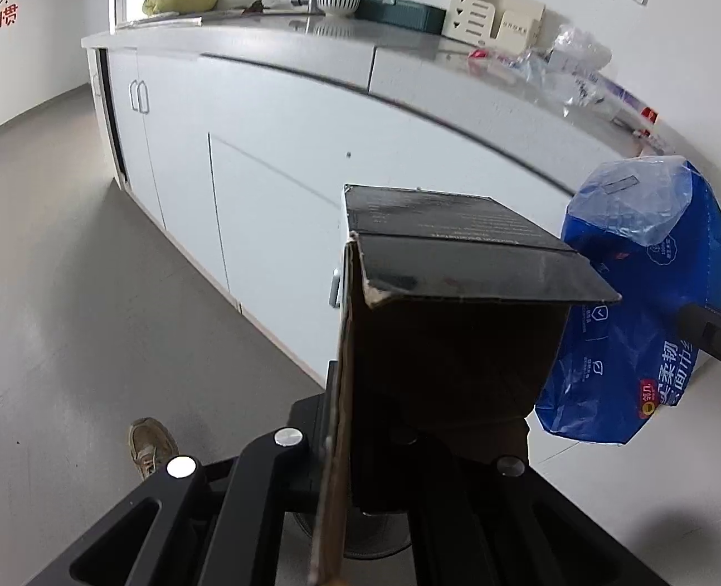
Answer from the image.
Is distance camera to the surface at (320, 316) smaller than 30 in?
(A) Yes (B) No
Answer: A
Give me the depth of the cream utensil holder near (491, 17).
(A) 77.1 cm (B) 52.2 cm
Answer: B
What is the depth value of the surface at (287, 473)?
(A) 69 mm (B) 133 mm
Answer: A
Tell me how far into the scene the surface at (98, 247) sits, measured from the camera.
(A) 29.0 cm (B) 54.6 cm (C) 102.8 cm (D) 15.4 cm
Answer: C
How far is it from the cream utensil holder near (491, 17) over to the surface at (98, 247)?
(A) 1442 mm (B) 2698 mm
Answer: A
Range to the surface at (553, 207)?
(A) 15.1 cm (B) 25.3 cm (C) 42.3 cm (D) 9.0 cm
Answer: B
